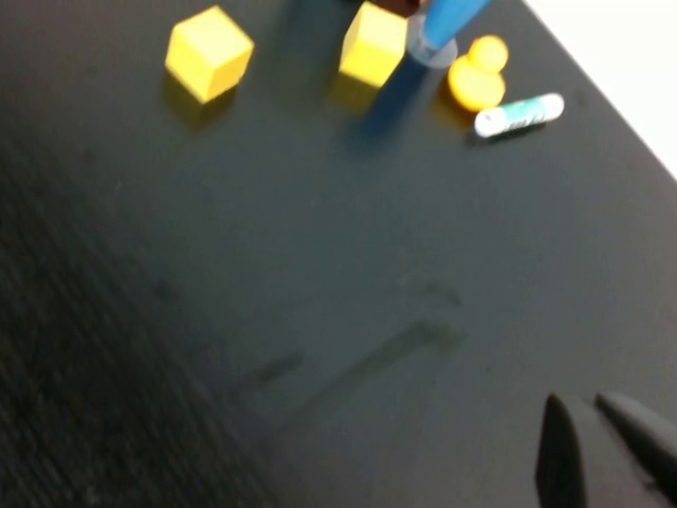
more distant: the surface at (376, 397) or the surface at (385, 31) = surface at (385, 31)
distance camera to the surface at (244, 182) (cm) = 41.1
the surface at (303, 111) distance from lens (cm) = 45.4
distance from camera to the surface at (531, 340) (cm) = 45.4
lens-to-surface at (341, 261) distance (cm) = 41.6
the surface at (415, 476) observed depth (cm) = 37.7
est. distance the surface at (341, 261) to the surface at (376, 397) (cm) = 8.9
